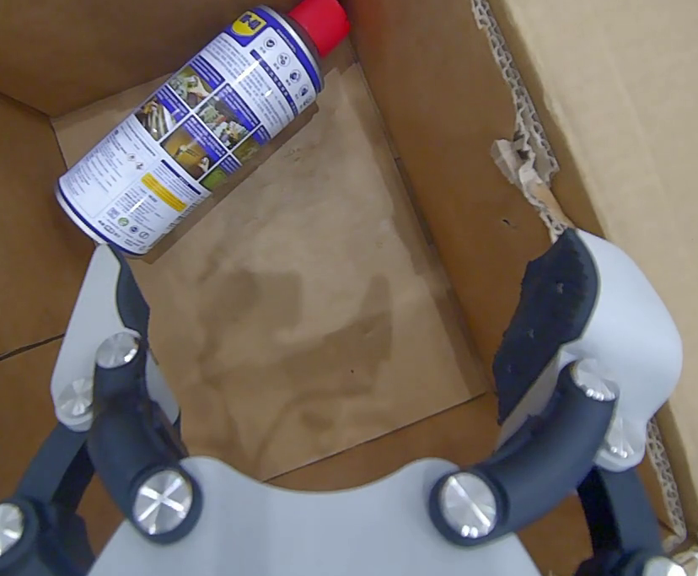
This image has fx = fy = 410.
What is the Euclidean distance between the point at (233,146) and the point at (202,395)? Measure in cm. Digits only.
17
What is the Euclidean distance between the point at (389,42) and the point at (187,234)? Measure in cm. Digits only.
18
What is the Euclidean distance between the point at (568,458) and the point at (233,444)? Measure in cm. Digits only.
26
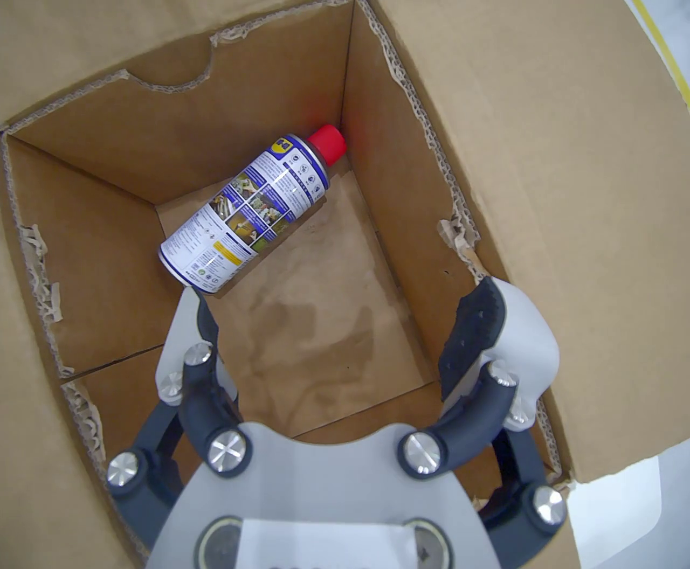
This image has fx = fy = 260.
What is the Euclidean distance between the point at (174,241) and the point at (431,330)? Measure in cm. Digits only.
24
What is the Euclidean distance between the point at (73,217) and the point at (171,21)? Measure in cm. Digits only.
14
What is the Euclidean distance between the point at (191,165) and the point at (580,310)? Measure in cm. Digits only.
30
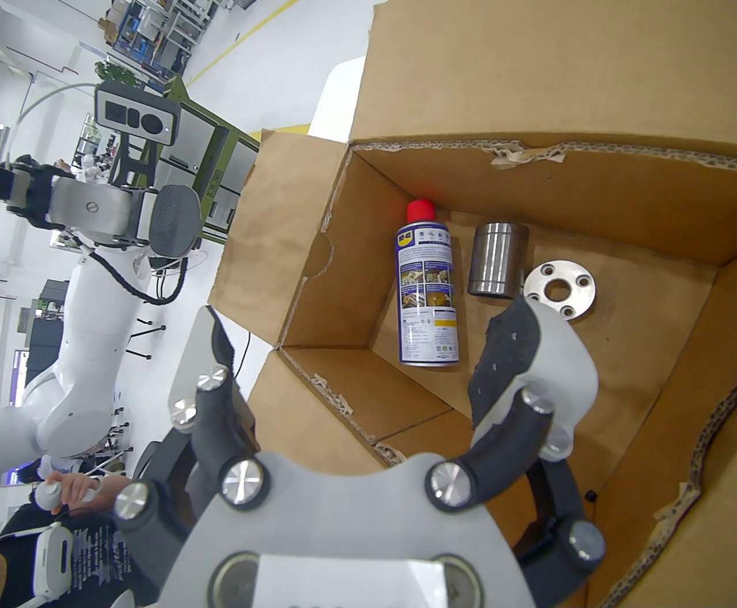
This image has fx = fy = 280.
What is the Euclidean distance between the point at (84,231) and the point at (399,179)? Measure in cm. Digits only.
30
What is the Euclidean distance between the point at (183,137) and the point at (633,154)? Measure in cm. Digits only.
192
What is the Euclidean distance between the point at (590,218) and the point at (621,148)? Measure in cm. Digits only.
10
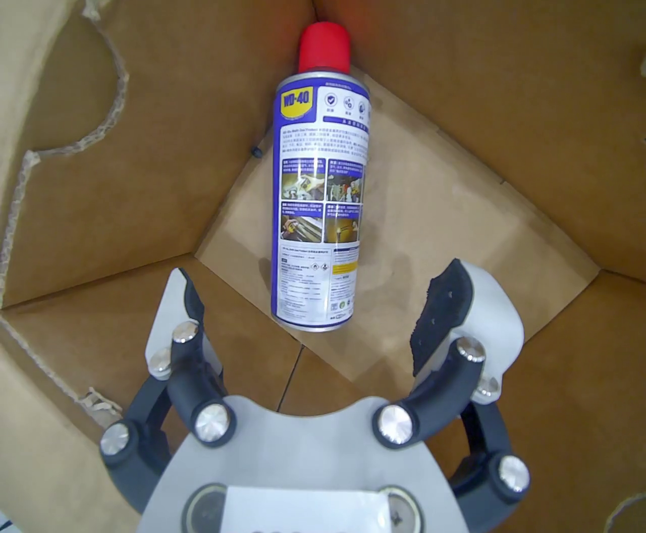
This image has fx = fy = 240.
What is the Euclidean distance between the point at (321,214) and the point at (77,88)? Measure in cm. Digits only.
11
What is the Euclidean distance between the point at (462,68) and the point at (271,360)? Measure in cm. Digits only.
22
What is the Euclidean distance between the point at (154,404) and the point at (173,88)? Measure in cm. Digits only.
13
